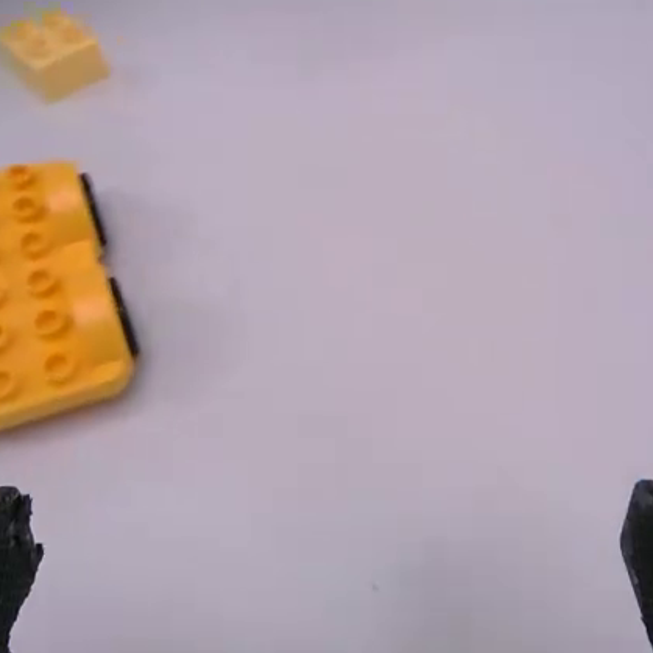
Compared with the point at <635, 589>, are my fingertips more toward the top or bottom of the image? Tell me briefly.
The fingertips are closer to the top edge than the point at <635, 589>.
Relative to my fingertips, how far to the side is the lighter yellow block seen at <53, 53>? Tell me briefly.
12cm to the left, approximately.
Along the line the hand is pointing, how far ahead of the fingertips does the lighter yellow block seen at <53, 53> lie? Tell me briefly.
Around 20cm forward.
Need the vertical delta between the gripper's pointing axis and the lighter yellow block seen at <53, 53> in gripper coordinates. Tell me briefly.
5cm up relative to the gripper axis.
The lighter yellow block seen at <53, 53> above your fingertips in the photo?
Yes.
